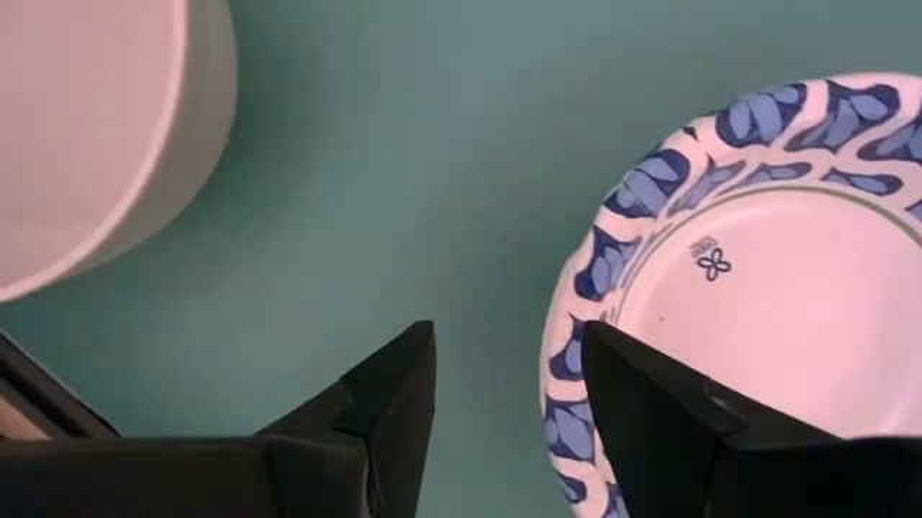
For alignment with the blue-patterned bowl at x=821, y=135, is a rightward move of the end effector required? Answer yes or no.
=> yes
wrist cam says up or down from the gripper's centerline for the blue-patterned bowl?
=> up
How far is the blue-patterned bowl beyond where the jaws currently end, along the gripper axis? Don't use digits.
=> fifty-four millimetres
